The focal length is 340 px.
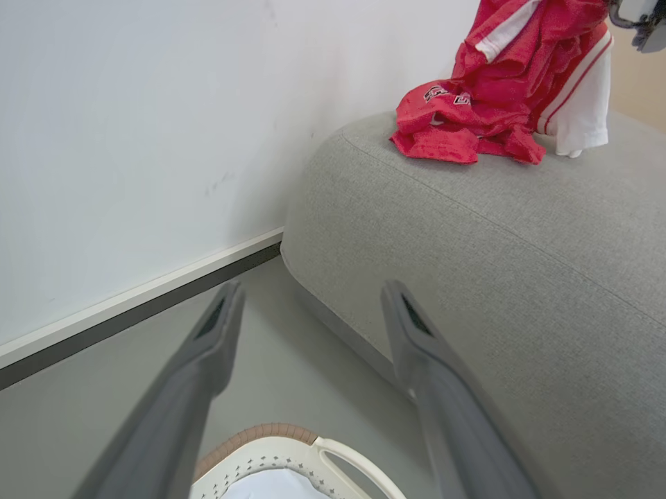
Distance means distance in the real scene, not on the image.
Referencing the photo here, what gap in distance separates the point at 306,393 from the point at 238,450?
0.215m

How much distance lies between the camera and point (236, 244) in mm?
617

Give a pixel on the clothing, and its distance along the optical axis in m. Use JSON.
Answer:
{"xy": [484, 104], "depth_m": 0.418}

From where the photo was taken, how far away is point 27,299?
0.365 meters

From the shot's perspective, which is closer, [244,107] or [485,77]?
[485,77]

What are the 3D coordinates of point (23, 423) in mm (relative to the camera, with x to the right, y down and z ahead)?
(-381, 215, 366)

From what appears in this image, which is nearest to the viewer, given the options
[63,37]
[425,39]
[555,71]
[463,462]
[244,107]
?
[463,462]

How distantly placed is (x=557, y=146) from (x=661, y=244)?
0.161 meters

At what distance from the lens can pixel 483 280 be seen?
1.133ft

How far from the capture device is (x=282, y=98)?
51.0cm

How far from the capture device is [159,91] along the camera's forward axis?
14.37 inches

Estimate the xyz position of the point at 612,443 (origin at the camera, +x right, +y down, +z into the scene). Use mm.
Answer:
(257, 179, 311)

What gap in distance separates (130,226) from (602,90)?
576mm

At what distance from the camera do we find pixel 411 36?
0.669 meters

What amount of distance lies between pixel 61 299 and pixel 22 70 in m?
0.273

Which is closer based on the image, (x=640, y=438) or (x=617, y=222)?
(x=640, y=438)

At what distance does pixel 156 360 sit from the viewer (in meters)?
0.477

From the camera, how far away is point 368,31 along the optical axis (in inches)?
22.41
